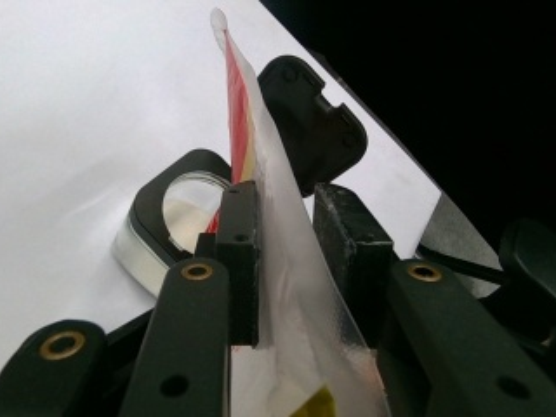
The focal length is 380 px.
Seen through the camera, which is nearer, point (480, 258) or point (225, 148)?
point (225, 148)

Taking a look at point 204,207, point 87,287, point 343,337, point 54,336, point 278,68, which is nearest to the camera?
point 54,336

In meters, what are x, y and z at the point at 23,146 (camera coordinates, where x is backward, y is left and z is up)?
(-0.260, 0.185, 0.045)

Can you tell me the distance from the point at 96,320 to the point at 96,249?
50 mm

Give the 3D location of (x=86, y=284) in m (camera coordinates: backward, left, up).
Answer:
(-0.249, 0.132, -0.052)

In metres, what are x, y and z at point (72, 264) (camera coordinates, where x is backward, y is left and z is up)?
(-0.249, 0.142, -0.039)

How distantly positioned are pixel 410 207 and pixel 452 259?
1087 millimetres

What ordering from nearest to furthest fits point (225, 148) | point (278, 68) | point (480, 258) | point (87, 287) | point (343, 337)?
point (343, 337)
point (278, 68)
point (87, 287)
point (225, 148)
point (480, 258)

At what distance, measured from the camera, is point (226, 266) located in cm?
8.1

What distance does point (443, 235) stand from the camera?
5.104 ft

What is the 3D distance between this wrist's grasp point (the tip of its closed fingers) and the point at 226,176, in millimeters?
138

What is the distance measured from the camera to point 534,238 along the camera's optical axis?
40.0cm

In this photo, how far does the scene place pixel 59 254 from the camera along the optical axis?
0.811 feet

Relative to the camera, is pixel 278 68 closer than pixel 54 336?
No

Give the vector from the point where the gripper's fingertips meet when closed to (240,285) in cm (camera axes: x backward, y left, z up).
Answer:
(2.9, 0.9, -1.5)

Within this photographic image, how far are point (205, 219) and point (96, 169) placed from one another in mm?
95

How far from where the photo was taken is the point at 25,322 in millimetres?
223

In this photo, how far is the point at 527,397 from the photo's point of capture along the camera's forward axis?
52 millimetres

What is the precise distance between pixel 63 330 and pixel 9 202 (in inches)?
9.27

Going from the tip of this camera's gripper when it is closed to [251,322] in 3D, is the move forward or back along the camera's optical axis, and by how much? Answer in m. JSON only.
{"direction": "back", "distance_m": 0.028}

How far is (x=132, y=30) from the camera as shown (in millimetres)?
349

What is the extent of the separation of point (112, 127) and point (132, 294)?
13.8cm

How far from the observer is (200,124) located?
1.147 feet

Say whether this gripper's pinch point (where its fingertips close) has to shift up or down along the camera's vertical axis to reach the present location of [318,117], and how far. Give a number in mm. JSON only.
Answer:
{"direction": "up", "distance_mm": 52}

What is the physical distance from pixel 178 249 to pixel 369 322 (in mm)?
144

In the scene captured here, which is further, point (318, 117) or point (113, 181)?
point (113, 181)

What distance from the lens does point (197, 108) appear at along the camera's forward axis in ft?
1.164
